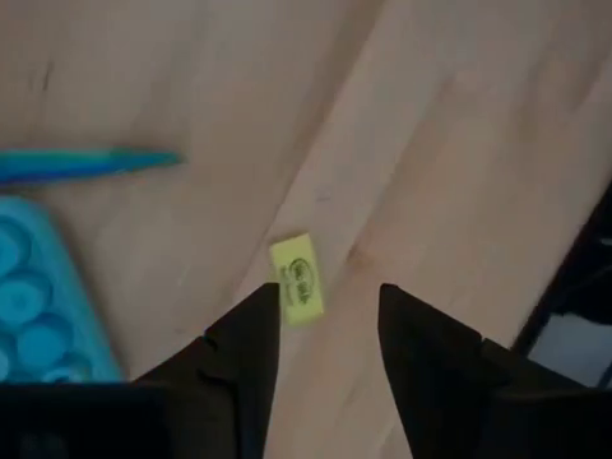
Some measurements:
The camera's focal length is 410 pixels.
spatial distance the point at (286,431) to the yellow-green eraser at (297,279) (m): 0.101
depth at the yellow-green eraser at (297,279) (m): 0.218
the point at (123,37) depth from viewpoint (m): 0.162
